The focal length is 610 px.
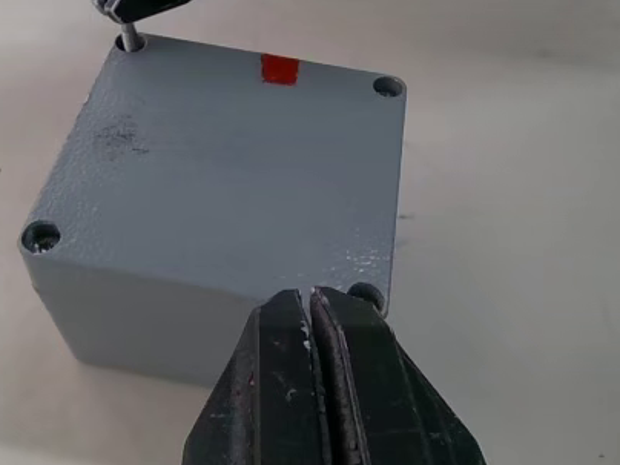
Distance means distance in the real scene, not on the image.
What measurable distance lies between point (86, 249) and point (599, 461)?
0.472 feet

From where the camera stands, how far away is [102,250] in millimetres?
117

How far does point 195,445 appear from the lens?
63 mm

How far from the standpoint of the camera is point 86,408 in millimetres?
151

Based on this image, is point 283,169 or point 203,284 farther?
point 283,169

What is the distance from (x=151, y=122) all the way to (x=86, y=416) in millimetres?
77

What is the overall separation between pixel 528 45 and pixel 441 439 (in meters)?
0.241

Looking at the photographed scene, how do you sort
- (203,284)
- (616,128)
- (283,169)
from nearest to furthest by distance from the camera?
(203,284)
(283,169)
(616,128)

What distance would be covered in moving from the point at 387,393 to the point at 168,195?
7.6 centimetres

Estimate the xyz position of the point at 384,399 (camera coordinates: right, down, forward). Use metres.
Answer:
(0.008, 0.018, 0.066)

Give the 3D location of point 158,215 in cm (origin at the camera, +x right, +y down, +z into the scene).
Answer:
(-3.2, -0.4, 12.4)

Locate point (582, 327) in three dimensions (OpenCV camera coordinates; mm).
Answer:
(82, 29, 190)

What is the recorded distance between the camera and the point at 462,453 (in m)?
0.063

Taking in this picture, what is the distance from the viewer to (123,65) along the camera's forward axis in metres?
0.146

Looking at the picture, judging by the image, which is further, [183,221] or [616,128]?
[616,128]

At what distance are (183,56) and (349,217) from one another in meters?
0.061

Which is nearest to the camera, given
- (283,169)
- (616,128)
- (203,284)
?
(203,284)

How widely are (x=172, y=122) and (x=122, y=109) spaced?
0.48 inches

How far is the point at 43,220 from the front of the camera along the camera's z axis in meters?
0.118

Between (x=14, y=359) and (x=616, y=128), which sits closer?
(x=14, y=359)

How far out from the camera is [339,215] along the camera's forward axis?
0.131m

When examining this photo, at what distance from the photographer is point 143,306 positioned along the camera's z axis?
0.125 m

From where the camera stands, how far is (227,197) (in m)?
0.130
